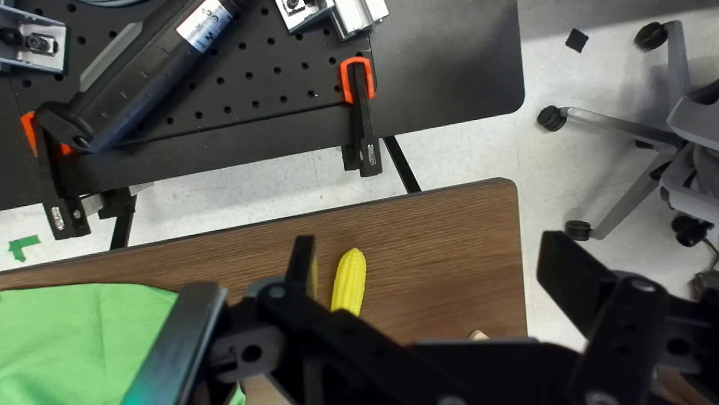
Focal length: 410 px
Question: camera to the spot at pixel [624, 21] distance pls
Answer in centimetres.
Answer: 112.6

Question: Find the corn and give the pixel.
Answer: [349, 282]

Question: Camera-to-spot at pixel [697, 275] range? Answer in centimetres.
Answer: 131.9

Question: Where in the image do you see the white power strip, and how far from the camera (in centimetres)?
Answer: no white power strip in this image

